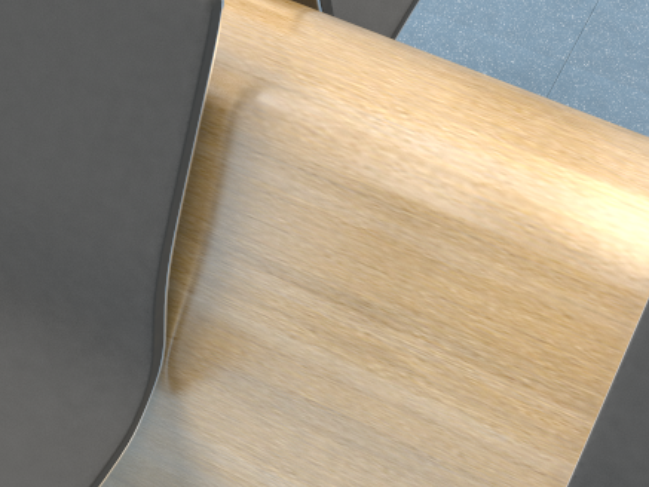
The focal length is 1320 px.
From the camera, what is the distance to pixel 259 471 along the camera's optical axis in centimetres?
157

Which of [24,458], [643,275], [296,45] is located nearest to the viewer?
[643,275]

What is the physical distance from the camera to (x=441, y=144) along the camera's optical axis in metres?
1.31

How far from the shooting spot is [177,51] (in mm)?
1277

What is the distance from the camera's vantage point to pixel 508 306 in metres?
1.34

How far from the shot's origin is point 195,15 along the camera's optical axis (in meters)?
1.25

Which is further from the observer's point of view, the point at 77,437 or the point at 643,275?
the point at 77,437

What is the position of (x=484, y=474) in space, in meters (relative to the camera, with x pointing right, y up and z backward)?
(0.17, -0.25, -1.44)

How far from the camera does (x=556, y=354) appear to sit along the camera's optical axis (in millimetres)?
1339

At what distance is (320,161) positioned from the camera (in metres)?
1.35

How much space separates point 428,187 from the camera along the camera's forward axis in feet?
4.31

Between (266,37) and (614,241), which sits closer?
(614,241)

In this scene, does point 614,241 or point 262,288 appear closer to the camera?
point 614,241

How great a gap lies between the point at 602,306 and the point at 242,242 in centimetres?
39

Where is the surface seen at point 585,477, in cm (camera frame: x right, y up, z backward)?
(26, -23, -131)

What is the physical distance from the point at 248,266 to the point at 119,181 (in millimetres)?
174

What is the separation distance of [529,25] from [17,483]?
59.3 inches

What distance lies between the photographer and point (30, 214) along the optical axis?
4.71ft

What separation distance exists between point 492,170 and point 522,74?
48.8 inches

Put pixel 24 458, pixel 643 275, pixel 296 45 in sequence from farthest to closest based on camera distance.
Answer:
1. pixel 24 458
2. pixel 296 45
3. pixel 643 275

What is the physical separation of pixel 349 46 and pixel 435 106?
12 cm

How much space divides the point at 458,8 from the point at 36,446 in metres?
1.42

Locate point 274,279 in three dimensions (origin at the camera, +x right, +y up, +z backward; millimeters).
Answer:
(-55, -39, -1436)
